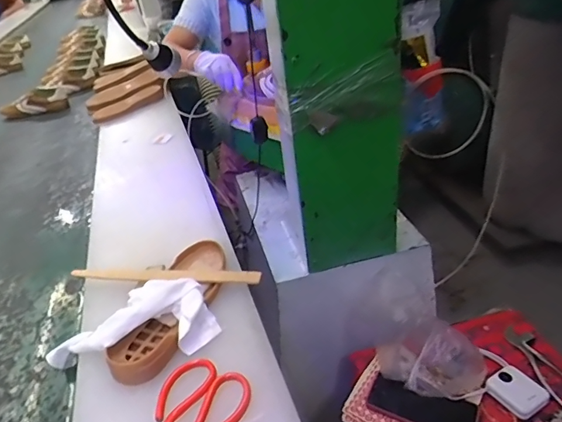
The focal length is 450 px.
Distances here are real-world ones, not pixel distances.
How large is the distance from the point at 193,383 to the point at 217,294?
0.476 feet

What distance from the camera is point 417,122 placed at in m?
0.726

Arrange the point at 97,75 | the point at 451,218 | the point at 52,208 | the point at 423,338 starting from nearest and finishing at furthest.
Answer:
the point at 423,338 → the point at 52,208 → the point at 97,75 → the point at 451,218

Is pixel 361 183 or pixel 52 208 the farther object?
pixel 52 208

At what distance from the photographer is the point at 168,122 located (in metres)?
1.283

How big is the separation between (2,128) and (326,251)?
1.484 m

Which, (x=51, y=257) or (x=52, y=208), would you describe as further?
(x=52, y=208)

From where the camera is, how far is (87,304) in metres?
0.677

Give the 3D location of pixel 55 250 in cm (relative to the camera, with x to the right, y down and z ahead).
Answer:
(-44.7, 7.8, 86.6)

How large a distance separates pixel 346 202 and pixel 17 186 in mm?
929

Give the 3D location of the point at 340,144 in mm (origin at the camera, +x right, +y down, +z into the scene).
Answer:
(94, -106, 718)

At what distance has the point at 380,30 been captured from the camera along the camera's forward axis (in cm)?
65.8

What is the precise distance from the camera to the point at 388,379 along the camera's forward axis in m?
0.795

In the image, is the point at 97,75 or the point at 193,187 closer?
the point at 193,187

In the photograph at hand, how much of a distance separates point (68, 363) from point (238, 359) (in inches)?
9.90

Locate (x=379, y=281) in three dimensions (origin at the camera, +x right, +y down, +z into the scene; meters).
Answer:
(0.173, 0.125, 0.801)

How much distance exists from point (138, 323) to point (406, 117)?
50.4cm

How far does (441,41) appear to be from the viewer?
257.5cm

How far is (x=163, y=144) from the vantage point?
3.826 ft

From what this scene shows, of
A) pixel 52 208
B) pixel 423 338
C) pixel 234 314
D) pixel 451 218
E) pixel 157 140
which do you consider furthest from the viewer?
pixel 451 218

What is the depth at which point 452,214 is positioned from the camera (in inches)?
88.94

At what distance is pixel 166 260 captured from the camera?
32.36 inches

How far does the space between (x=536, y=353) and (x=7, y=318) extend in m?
0.925
